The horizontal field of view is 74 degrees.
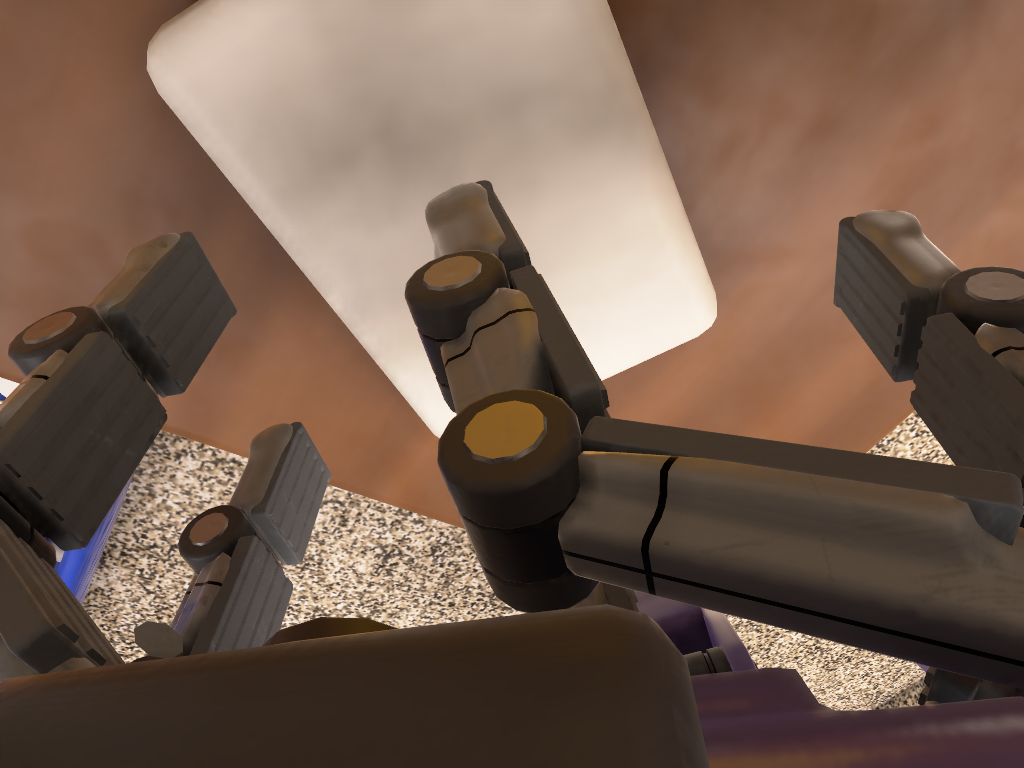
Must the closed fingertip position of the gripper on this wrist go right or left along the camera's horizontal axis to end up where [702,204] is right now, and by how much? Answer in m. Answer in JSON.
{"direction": "right", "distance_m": 0.053}

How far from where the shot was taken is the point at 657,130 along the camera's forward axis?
193 mm

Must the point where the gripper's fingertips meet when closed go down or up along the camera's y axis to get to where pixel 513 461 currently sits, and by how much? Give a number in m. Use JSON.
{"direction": "down", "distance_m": 0.022}

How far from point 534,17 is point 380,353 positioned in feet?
0.315

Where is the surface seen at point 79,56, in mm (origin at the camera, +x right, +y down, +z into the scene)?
(-107, -81, 168)

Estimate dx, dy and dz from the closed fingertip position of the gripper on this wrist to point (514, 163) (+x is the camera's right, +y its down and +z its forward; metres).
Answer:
(-0.005, -0.039, 0.013)

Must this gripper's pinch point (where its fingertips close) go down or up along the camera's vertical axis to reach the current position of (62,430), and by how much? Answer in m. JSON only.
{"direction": "down", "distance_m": 0.022}

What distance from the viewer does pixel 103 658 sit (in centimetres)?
7.0

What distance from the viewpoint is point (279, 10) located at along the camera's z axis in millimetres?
142

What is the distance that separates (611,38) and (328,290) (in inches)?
3.70

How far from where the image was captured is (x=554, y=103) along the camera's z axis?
15.9 cm

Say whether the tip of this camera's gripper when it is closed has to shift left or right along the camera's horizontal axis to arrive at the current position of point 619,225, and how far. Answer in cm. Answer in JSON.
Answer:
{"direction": "right", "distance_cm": 2.3}

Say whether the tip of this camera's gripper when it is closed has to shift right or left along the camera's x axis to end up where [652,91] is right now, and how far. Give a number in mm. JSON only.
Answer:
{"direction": "right", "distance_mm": 33}

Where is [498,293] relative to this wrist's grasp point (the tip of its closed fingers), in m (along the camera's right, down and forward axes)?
(-0.007, 0.003, -0.062)

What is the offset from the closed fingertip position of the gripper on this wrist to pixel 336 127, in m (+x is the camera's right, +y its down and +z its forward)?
(-0.046, -0.044, 0.004)

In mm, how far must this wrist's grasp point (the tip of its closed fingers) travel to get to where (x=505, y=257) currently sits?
52

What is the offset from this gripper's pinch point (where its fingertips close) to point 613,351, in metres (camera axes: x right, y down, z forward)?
(0.025, 0.005, 0.050)

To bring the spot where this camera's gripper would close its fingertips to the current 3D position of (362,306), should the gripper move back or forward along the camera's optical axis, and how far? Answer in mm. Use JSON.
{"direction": "forward", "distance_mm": 32}

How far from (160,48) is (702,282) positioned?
0.146m

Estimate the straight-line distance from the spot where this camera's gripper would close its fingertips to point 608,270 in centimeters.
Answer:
4.2
